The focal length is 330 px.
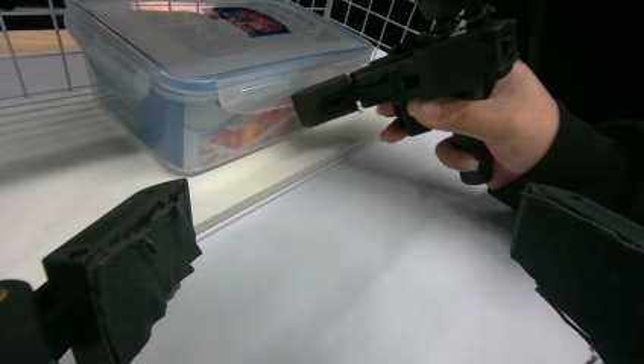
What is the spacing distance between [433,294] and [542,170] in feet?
0.371

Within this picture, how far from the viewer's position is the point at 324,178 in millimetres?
260

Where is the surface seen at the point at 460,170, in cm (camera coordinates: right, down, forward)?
(10.4, -0.8, 24.3)

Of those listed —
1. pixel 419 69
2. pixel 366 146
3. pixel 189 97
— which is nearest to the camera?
pixel 189 97

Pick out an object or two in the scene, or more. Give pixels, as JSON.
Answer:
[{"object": "clear plastic container", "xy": [205, 84]}]

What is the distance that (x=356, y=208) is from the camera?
24.3cm

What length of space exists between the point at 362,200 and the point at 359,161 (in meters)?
0.052

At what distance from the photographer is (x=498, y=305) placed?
0.208m

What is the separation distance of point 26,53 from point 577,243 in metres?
0.356

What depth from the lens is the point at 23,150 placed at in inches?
7.18

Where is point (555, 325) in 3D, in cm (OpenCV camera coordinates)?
(15.0, 9.2, 20.8)

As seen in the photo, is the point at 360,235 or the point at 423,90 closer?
the point at 423,90

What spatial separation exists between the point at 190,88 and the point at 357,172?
0.156 m

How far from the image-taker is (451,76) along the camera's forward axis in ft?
0.604

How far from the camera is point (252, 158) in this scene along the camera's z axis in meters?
0.232

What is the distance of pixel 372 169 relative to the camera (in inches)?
11.36

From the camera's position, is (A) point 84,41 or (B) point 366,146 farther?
(B) point 366,146

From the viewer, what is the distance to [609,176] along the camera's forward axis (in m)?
0.216
